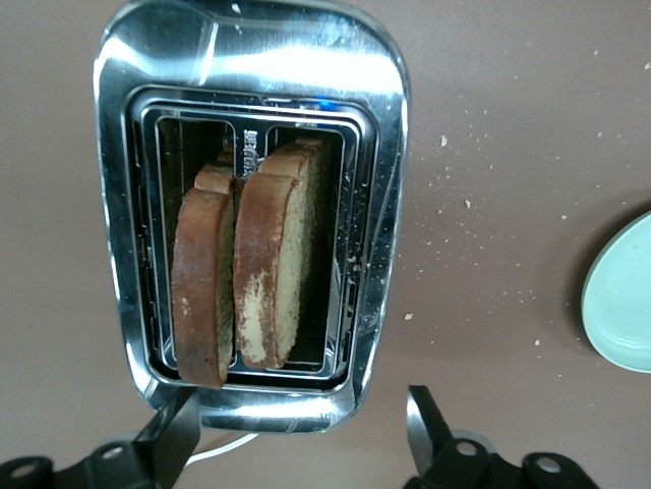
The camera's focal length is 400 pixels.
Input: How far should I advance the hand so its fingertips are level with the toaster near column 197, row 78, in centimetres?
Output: 2.2 centimetres
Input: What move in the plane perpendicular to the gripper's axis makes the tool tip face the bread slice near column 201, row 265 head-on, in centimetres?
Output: left by 4.2 centimetres; up by 5.5 centimetres
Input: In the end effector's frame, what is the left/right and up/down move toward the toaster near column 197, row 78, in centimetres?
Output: left by 4.8 centimetres; up by 13.6 centimetres
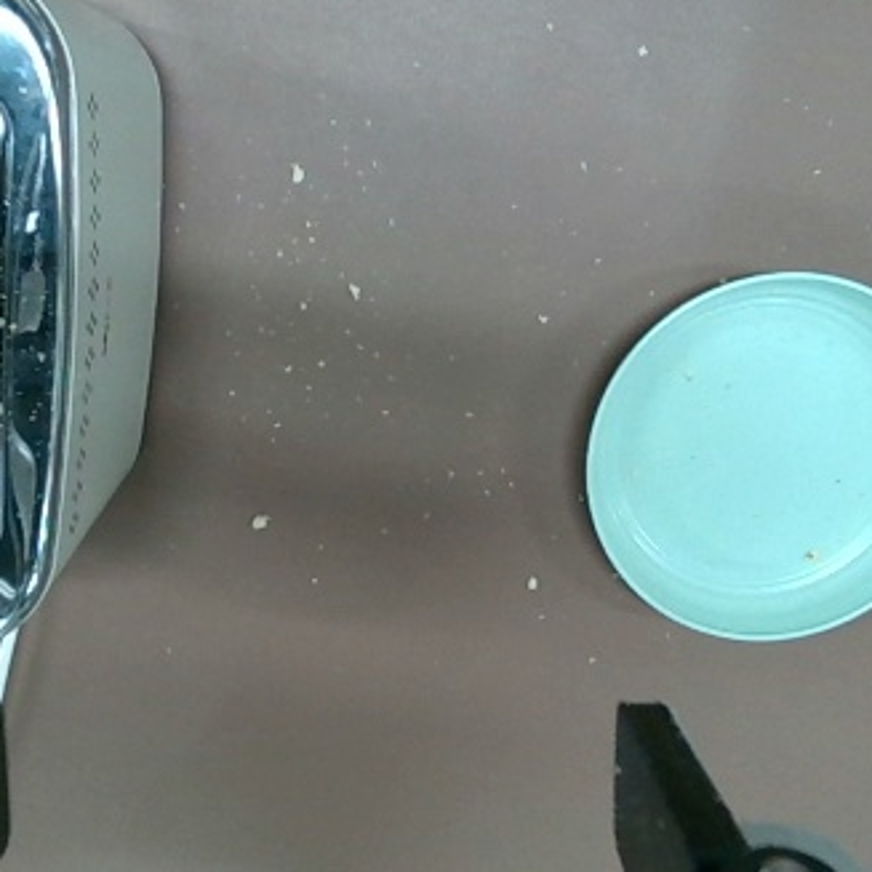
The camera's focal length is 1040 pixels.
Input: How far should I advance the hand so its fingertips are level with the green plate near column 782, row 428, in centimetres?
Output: 38.0 centimetres
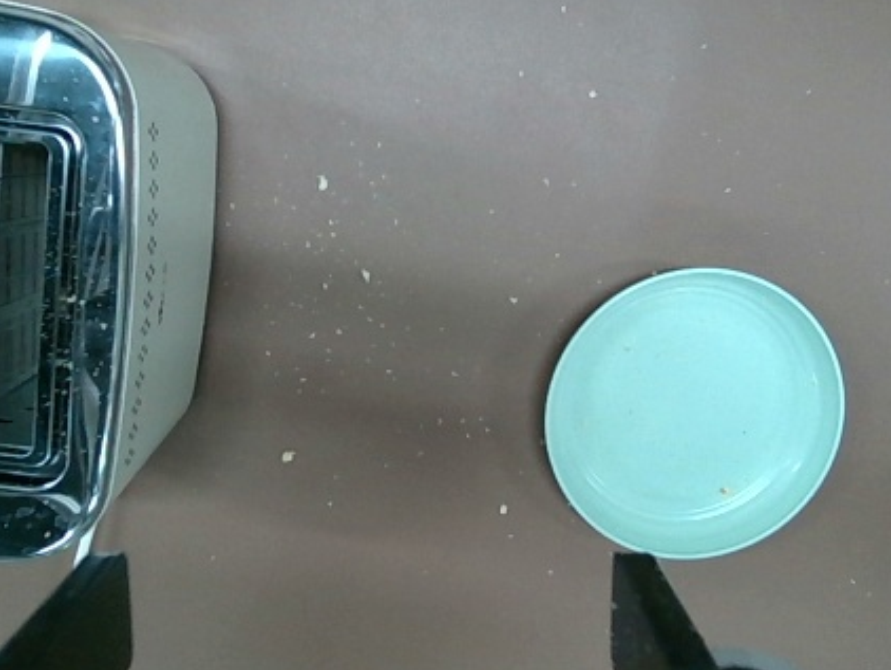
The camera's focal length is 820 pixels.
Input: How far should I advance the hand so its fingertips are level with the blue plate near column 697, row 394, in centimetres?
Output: 38.1 centimetres
